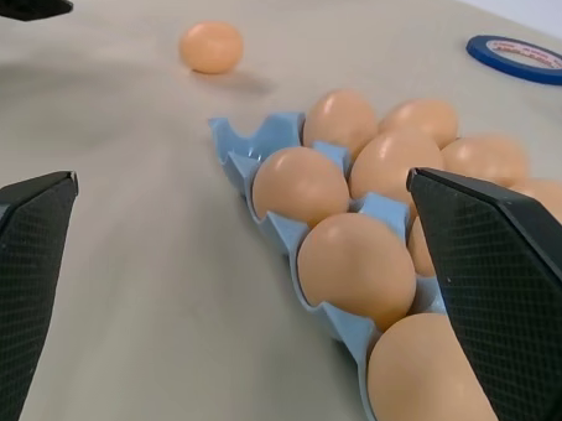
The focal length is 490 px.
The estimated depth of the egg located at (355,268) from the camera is 0.170m.
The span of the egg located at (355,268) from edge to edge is 0.042m.
